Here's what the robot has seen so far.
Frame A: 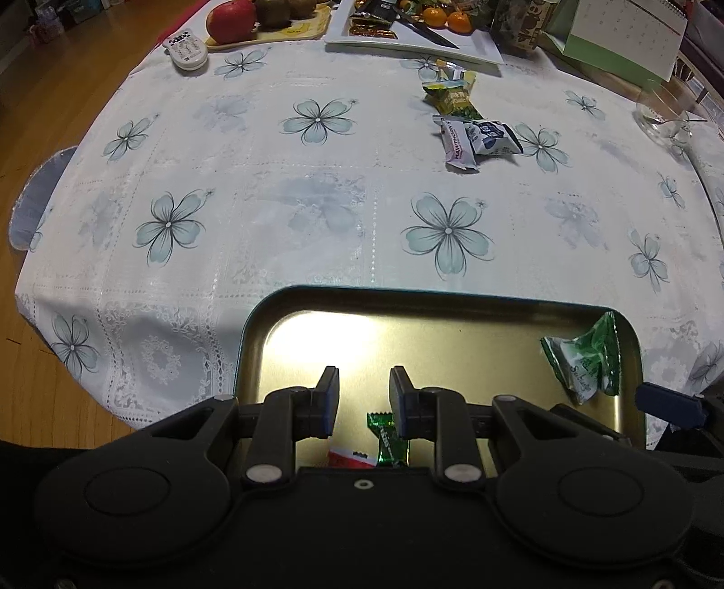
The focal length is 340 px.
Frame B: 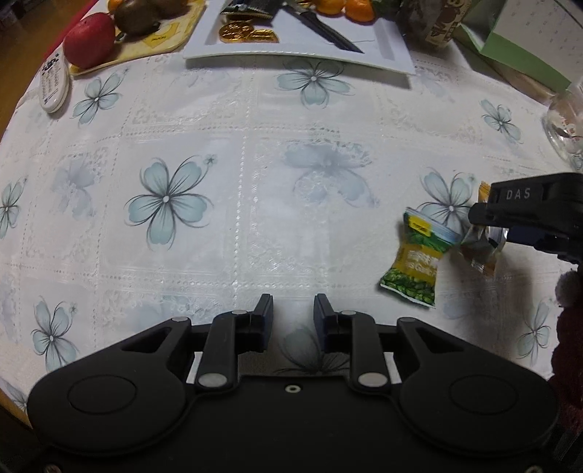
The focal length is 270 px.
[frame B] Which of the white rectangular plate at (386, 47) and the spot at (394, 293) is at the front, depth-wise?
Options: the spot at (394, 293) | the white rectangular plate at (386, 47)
the spot at (394, 293)

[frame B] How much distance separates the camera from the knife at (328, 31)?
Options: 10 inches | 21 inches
10 inches

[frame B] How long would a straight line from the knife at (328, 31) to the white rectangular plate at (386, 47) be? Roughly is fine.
3 inches

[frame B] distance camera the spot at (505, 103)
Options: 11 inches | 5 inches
11 inches

